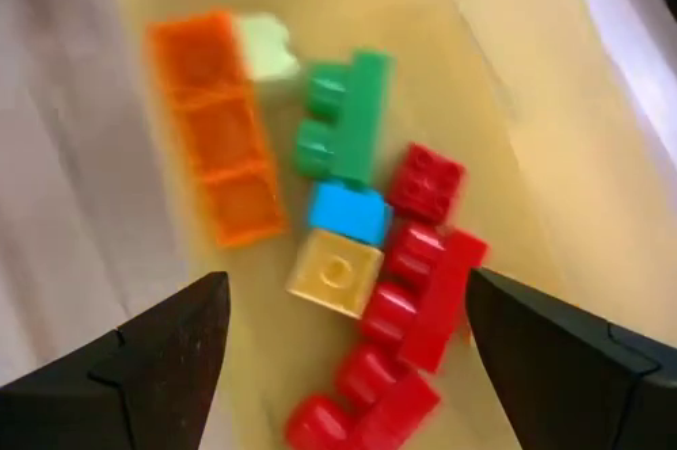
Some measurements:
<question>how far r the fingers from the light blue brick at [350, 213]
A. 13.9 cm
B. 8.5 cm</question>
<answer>B. 8.5 cm</answer>
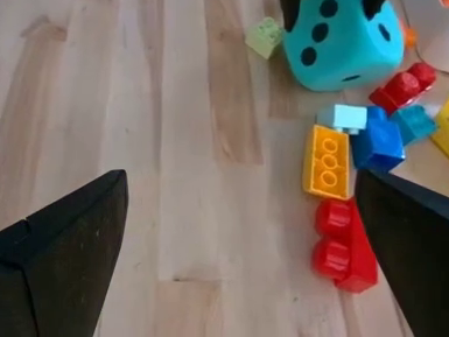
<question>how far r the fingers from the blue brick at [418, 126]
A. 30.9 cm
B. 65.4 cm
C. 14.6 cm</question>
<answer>A. 30.9 cm</answer>
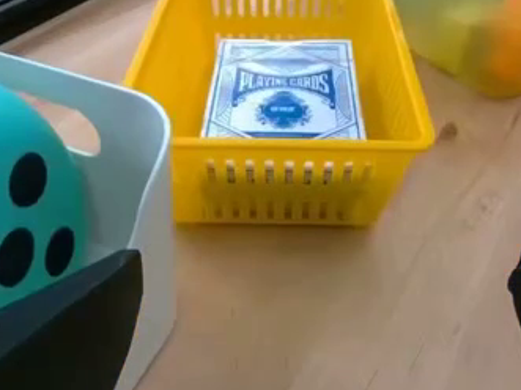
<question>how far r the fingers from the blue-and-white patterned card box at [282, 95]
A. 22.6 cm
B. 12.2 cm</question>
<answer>B. 12.2 cm</answer>
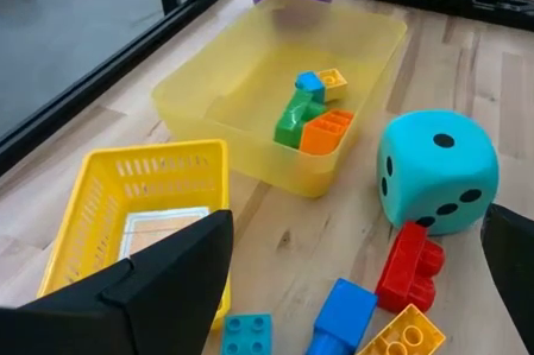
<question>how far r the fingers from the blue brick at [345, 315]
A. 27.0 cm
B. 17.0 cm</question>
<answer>B. 17.0 cm</answer>
